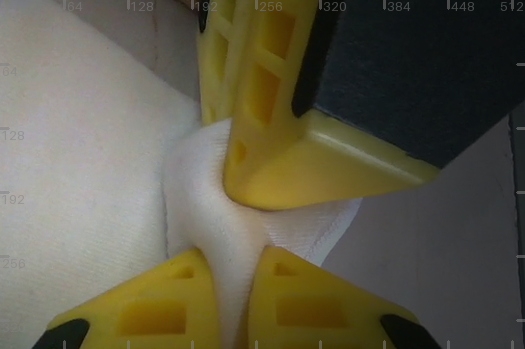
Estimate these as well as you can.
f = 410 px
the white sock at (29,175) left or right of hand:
Left
